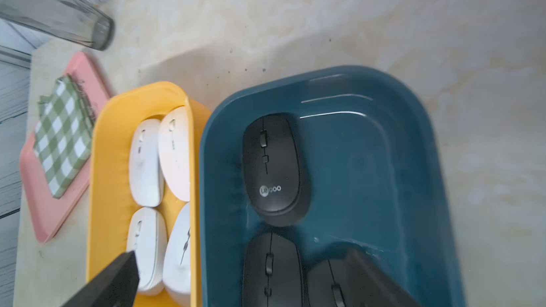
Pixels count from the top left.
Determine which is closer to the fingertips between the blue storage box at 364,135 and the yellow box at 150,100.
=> The blue storage box, it's closer.
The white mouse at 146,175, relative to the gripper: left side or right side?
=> Going by the photo, left.
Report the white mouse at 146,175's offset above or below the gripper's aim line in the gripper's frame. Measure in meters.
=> The gripper's vertical error to the white mouse at 146,175, expressed in its own frame, is 0.079 m down.
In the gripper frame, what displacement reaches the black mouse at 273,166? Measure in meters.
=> Move 0.026 m right, 0.025 m down and 0.095 m forward.
